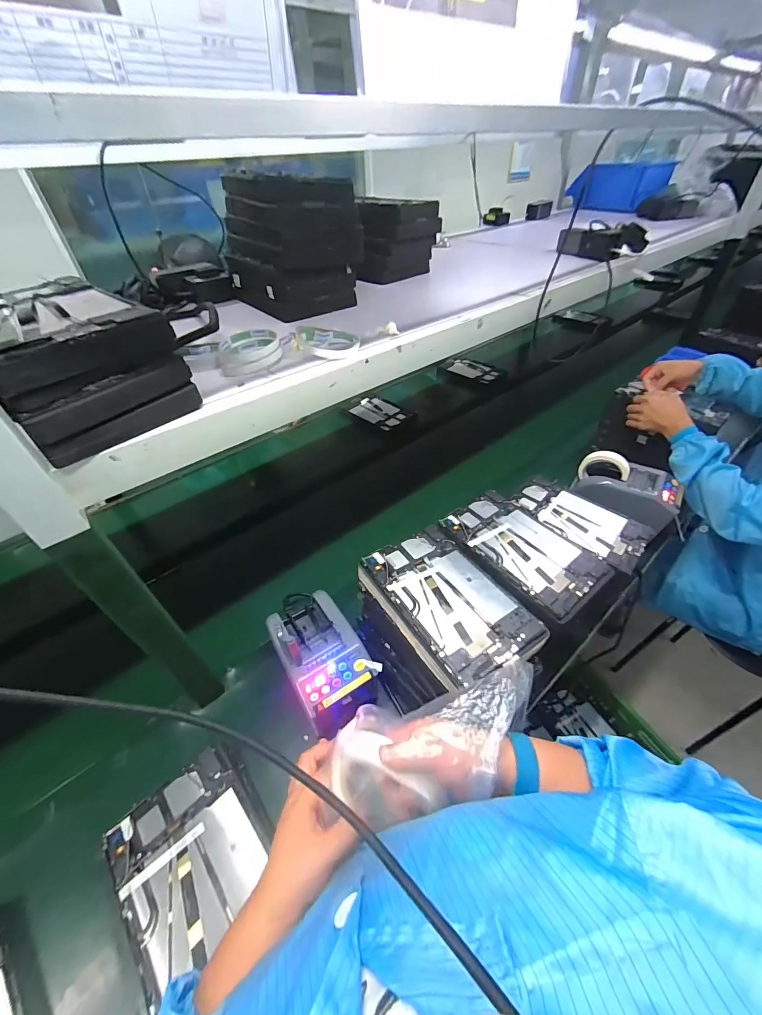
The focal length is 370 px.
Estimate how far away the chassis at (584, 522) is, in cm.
71.4
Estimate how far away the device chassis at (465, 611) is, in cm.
53.4
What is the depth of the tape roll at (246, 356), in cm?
50.9
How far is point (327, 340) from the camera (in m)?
0.53
